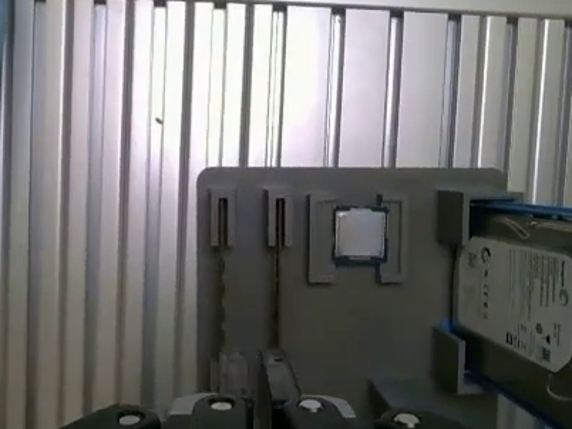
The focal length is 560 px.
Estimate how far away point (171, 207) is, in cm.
38.0
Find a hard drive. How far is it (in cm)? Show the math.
Pixel: (547, 321)
Edges: (552, 426), (564, 217)
Size in pixels = √((564 - 552)² + (426 - 217)²) = 209 px
Physical size ≈ 10.3 cm
Depth = focal length × physical size / size in pixels = 560 × 10.3 / 209 = 27.6 cm
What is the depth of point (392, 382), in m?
0.375
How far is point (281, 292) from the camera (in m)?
0.375
